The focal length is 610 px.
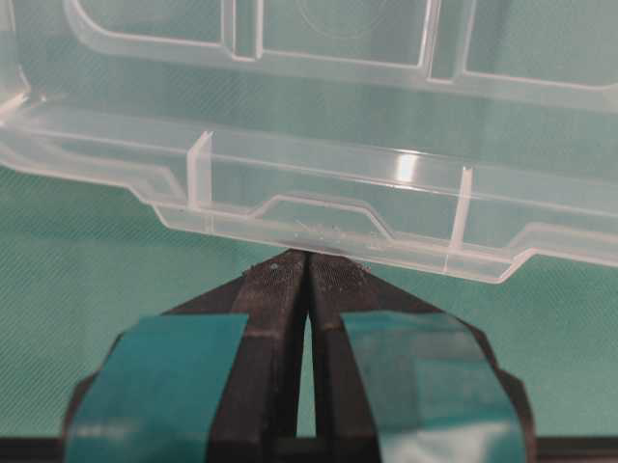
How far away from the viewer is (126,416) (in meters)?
0.066

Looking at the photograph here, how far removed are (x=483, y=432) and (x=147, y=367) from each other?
4.0 centimetres

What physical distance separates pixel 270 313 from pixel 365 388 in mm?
25

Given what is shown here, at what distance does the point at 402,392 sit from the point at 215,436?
0.022m

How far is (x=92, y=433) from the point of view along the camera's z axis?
0.064m

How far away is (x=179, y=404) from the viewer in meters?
0.068

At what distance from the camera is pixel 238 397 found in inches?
2.79

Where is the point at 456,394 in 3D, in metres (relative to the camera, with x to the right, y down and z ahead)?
(0.018, 0.019, 0.069)

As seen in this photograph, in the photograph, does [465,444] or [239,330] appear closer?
[465,444]

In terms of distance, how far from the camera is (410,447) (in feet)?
0.207

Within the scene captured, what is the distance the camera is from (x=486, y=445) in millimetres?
64

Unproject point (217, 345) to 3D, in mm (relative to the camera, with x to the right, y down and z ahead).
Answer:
(-11, 16, 81)

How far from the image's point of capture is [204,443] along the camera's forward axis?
2.49 inches

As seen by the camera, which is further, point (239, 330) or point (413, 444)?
point (239, 330)

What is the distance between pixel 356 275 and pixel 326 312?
2.1 centimetres

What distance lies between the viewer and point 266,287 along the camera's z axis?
107mm

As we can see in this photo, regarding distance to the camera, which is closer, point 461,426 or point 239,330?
point 461,426

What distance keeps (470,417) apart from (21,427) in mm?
205

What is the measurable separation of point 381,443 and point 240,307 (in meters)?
0.039

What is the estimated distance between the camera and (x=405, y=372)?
74mm

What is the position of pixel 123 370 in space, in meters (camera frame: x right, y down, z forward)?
(-0.021, 0.017, 0.074)
